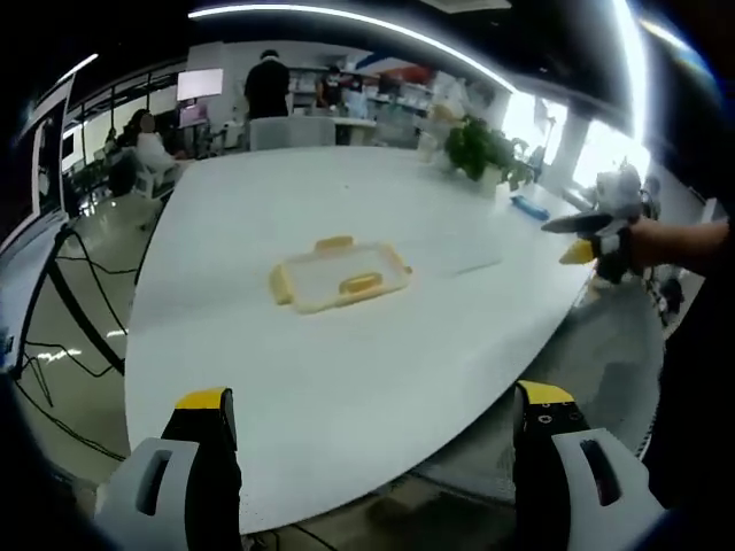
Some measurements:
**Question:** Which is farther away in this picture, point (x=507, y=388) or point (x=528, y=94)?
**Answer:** Point (x=528, y=94).

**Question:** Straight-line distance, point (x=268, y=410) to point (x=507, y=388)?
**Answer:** Approx. 268 millimetres.

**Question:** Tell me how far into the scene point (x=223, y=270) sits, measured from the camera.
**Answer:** Approx. 323 millimetres.

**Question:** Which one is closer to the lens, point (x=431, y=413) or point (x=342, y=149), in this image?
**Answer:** Point (x=431, y=413).

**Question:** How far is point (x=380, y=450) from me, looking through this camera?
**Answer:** Approx. 180 millimetres.

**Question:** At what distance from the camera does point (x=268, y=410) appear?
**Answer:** Approx. 190 millimetres.

